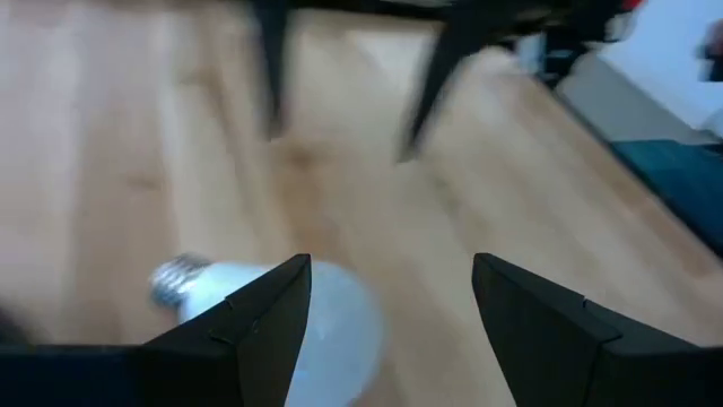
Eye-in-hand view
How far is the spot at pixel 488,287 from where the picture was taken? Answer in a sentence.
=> It's about 0.096 m away.
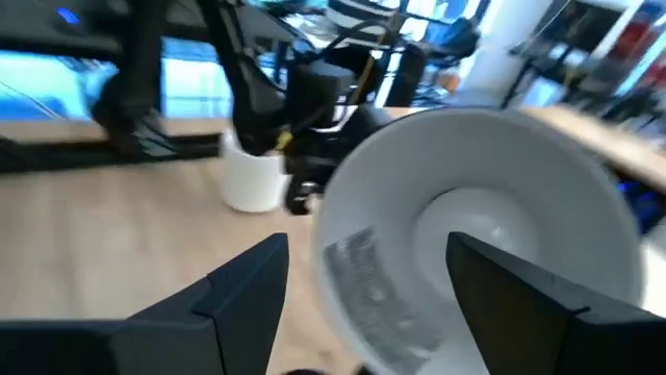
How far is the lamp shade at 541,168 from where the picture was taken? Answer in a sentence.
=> It's about 0.165 m away.
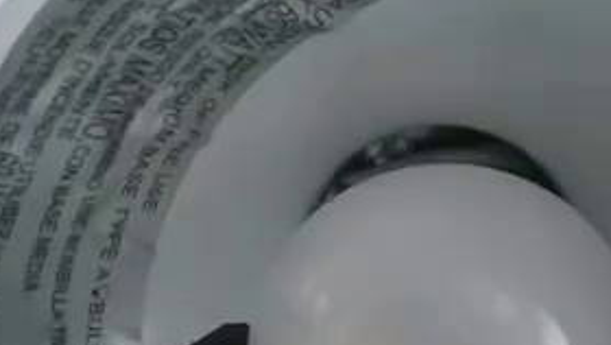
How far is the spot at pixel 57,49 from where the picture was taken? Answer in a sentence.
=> It's about 0.082 m away.
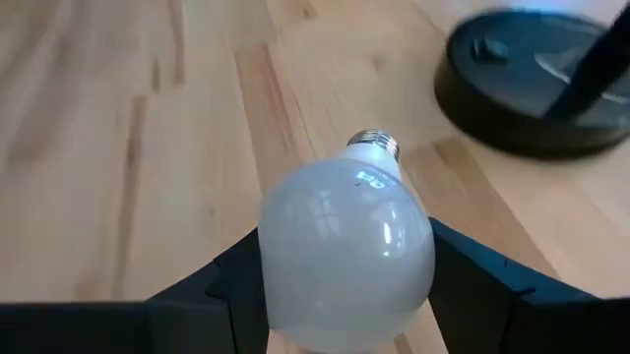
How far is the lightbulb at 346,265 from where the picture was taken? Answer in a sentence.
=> It's about 0.080 m away.
